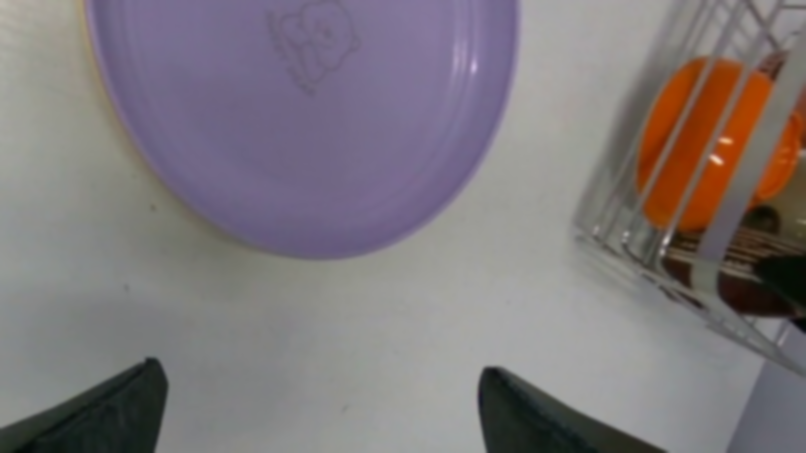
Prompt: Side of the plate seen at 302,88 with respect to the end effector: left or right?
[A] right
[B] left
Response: B

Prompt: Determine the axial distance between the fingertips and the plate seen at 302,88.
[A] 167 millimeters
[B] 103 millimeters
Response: A

